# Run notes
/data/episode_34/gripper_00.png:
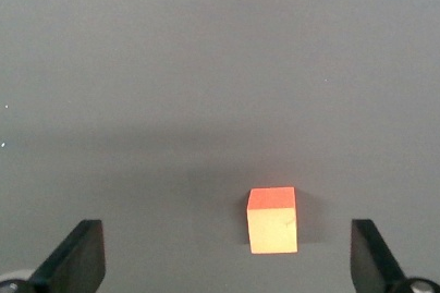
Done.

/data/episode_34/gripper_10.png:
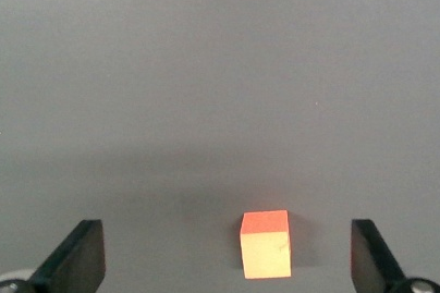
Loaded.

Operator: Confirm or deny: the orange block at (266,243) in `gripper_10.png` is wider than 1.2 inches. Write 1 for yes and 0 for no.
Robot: 1
